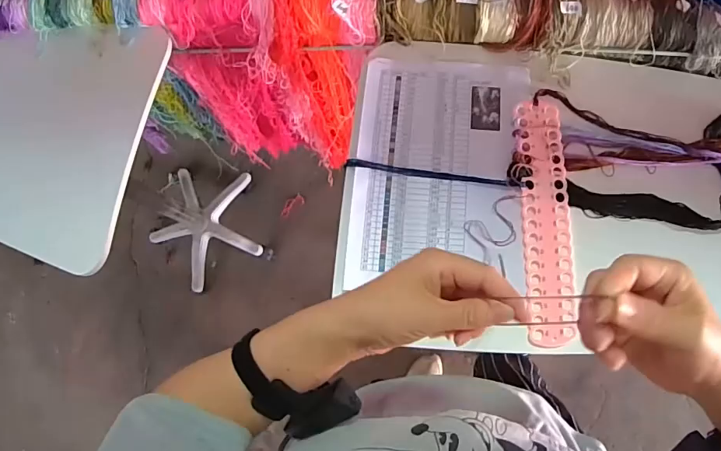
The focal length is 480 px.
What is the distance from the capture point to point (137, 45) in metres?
0.620

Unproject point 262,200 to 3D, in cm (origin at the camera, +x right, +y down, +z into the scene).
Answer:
(-31.0, -7.4, 149.0)

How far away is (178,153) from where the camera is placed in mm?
1519

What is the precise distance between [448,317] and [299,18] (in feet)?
1.466

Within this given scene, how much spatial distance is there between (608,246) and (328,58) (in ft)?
1.513

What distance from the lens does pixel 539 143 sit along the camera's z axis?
542 mm

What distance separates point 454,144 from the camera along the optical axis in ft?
1.848

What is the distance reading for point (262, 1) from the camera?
57.8cm

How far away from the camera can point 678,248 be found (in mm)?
498

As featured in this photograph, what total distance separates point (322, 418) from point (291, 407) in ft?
0.096

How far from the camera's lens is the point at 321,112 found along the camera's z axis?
2.643 ft

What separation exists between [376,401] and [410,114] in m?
0.341

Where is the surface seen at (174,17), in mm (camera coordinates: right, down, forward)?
(-277, -288, 607)

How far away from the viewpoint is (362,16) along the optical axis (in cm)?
56.6

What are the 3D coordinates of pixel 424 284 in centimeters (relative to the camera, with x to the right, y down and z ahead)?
(4.4, 4.1, 33.1)

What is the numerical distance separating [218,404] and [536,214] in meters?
0.395

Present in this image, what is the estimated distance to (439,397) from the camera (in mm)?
476
